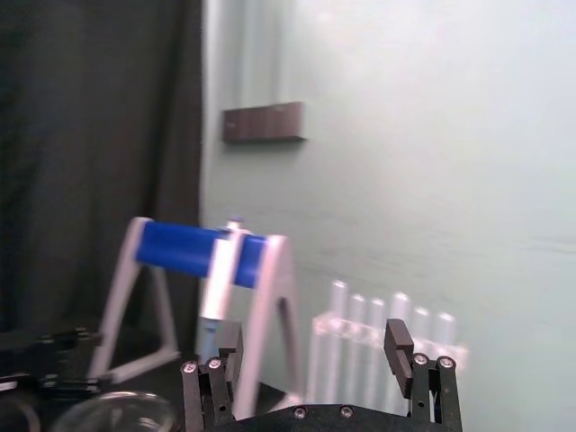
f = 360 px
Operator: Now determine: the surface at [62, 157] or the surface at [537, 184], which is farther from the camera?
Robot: surface at [62, 157]
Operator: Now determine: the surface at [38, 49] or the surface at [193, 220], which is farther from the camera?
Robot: surface at [193, 220]
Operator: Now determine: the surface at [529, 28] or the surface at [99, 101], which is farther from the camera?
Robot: surface at [99, 101]
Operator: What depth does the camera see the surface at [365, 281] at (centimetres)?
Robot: 82.4
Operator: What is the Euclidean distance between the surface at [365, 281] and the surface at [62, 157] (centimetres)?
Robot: 75.3
